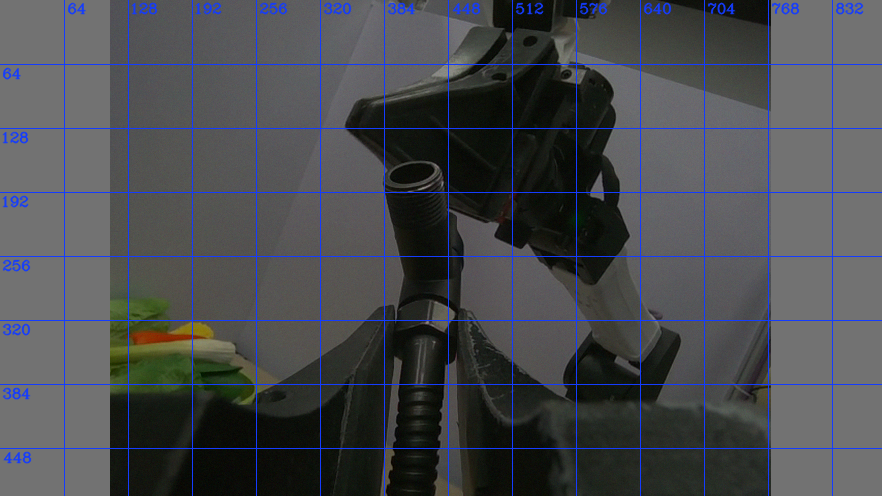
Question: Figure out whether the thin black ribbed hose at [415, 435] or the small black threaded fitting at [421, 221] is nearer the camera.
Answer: The thin black ribbed hose.

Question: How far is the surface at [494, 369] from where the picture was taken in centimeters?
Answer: 9.0 cm.

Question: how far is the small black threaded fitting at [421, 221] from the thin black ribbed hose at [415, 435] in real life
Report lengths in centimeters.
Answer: 6.9 cm.

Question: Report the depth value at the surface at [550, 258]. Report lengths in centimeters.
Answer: 37.0 cm.

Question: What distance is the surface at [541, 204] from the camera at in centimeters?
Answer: 28.8 cm.

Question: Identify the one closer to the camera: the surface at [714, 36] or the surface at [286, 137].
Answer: The surface at [286, 137].

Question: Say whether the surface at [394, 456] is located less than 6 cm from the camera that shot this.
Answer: No.

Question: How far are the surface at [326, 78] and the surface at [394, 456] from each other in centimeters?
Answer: 99.7 cm.

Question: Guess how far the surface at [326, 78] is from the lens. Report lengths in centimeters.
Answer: 94.8 cm.

